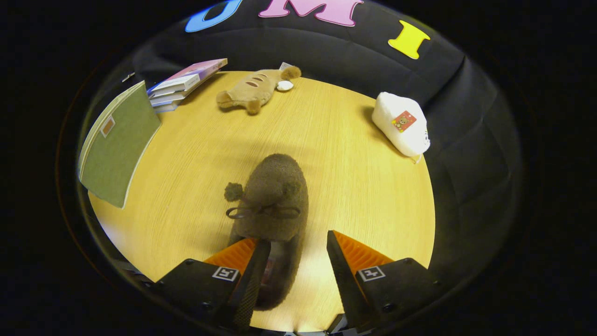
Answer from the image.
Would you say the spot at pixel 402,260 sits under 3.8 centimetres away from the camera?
No
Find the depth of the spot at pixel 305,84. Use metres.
0.428 metres
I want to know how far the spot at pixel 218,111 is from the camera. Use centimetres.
31.0 centimetres
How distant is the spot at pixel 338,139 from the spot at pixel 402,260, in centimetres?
30.3 centimetres
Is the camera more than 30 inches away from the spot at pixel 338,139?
No
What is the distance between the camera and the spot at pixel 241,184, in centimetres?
24.1 centimetres
